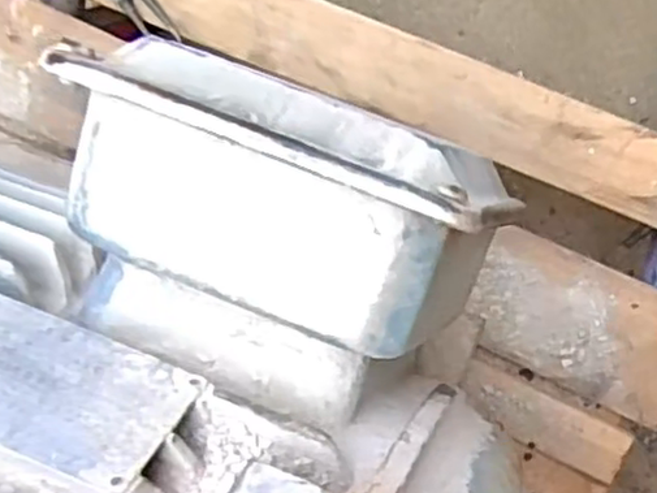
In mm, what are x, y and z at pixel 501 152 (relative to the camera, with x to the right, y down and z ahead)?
(113, -59, 528)

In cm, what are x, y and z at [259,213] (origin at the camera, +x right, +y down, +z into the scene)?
(-2.0, -0.9, 27.9)

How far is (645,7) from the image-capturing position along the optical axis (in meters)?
0.72

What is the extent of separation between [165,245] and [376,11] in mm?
560

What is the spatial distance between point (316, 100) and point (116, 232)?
0.08 metres

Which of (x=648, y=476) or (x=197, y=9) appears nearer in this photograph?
(x=197, y=9)

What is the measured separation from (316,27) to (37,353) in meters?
0.33

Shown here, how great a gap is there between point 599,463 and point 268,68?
13.23 inches

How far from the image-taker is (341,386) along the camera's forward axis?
29.3 centimetres

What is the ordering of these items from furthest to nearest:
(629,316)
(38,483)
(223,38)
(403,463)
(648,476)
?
(648,476) > (223,38) > (629,316) > (403,463) > (38,483)

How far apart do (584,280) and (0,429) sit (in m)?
0.36

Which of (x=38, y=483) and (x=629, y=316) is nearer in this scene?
(x=38, y=483)

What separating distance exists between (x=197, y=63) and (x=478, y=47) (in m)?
0.53

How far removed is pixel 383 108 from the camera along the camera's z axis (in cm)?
55.1

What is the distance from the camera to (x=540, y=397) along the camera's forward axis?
20.43 inches

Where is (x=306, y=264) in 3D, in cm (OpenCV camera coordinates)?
(-0.5, 0.7, 27.7)

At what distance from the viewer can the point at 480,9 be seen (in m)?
0.77

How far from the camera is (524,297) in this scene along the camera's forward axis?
0.52m

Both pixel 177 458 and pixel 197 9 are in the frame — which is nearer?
pixel 177 458

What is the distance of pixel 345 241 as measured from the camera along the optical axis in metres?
0.27

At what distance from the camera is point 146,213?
0.29 meters

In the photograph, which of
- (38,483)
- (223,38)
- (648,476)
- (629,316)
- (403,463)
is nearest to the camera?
(38,483)

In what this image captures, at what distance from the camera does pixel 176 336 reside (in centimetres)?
30.3
